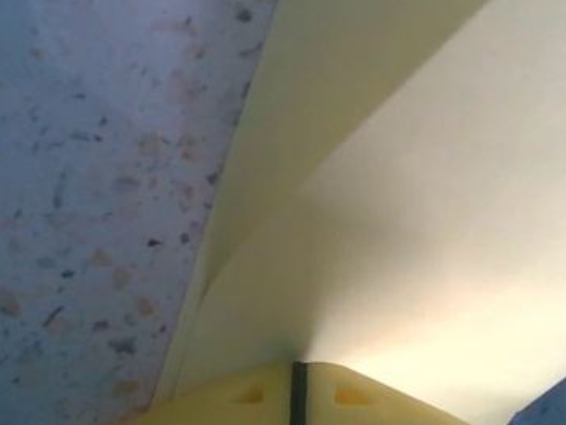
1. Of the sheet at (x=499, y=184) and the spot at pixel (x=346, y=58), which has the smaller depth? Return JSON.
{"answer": "spot at pixel (x=346, y=58)"}
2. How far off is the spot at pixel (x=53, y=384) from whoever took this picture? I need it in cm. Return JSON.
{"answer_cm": 7.0}
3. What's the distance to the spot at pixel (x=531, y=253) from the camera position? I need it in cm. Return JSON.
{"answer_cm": 10.9}
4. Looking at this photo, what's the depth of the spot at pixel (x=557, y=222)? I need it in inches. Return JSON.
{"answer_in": 4.2}
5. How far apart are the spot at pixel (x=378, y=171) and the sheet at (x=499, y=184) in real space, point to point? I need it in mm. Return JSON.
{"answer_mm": 23}
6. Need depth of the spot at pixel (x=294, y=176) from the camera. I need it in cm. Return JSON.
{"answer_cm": 7.6}
